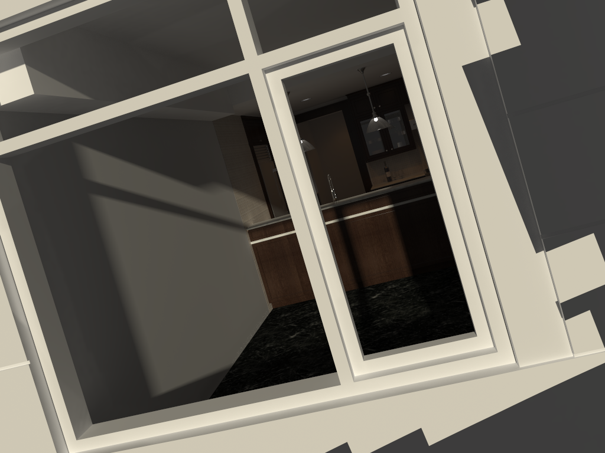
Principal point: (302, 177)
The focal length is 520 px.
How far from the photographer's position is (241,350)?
5.36 meters

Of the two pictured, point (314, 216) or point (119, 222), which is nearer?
point (314, 216)

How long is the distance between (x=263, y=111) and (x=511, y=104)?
3.57ft

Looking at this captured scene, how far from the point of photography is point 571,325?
2.22m

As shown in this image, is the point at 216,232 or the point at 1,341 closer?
the point at 1,341

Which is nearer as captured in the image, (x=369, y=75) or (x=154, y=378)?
(x=154, y=378)

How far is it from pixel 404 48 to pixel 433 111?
0.32 m

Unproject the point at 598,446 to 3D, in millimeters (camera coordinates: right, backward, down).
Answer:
(1276, -2247, 1163)

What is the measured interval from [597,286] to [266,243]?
4654 millimetres

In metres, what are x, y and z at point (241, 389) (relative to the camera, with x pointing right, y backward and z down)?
(-0.51, -4.42, 1.80)

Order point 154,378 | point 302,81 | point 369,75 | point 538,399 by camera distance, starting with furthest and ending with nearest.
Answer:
point 369,75, point 302,81, point 154,378, point 538,399

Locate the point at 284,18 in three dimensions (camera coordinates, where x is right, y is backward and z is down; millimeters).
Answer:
(-163, -4724, -1440)

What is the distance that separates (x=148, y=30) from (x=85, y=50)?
0.63 meters

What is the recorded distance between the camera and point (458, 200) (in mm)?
2323

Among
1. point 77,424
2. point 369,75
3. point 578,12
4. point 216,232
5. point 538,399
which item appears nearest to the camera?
point 578,12

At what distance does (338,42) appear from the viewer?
235 centimetres

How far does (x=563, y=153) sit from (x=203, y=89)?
1.63 metres

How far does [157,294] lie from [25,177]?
1.47m

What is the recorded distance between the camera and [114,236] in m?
3.75

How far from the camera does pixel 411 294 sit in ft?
18.4

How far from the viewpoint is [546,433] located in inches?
89.5

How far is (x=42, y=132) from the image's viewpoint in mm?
2621

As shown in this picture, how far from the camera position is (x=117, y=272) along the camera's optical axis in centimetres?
367
